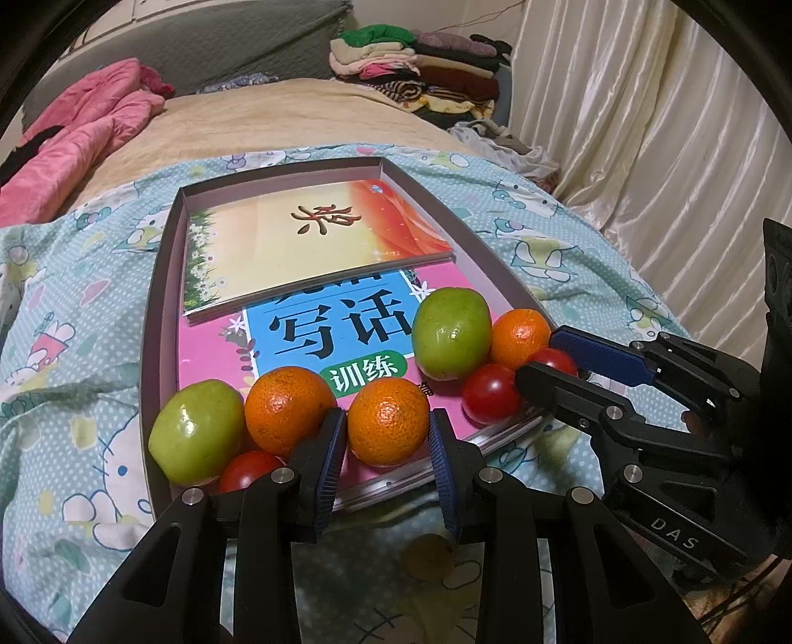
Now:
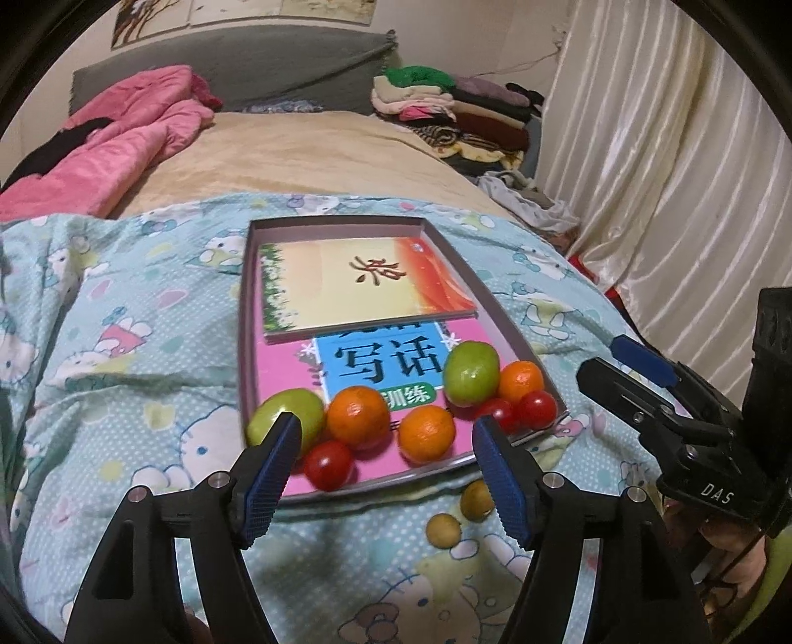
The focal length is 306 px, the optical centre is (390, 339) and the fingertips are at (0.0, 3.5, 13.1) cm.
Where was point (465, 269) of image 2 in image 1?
[434, 205]
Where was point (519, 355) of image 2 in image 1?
[515, 303]
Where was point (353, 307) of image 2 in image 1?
[294, 264]
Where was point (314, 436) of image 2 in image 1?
[230, 445]
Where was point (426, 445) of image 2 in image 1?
[387, 441]
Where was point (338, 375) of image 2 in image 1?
[273, 354]
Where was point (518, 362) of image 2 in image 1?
[516, 311]
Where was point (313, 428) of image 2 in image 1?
[227, 435]
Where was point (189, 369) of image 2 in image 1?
[100, 372]
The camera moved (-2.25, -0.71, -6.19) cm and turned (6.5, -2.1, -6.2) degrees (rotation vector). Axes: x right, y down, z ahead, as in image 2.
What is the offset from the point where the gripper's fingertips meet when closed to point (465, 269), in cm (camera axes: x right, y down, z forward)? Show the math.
In image 1: (434, 205)
Lens distortion: too large to triangulate
Estimated depth ~ 32.0 cm
Right of the camera ~ 8.2 cm
Down from the camera ~ -7.6 cm
Offset = (right, down, depth) - fingertips = (8.2, -7.6, 32.0) - (0.0, 3.5, 13.1) = (8.2, -11.1, 18.9) cm
Between the fingers? no
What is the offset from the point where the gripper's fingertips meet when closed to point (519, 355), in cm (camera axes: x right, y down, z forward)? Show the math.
In image 1: (515, 303)
Lens distortion: too large to triangulate
Estimated depth ~ 25.3 cm
Right of the camera ~ 11.4 cm
Down from the camera ~ 1.4 cm
Offset = (right, down, depth) - fingertips = (11.4, 1.4, 25.3) - (0.0, 3.5, 13.1) = (11.4, -2.1, 12.2) cm
Between the fingers? no
